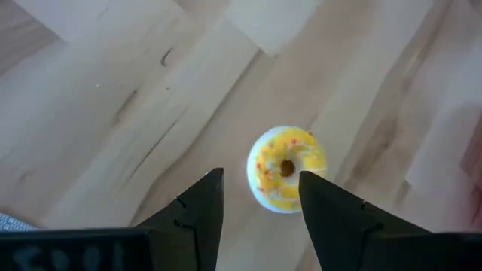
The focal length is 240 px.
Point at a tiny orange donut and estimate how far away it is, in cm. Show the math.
Pixel: (287, 153)
Edges: (258, 201), (310, 133)
Apparent span = sqrt((310 - 258)^2 + (201 - 133)^2) = 86 px
Actual span: about 4.7 cm
Distance from the camera = focal length * actual span / apparent span = 240 * 4.7 / 86 = 13.1 cm
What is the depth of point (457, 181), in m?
0.191
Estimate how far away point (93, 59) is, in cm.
11.6
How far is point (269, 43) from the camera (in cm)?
14.4
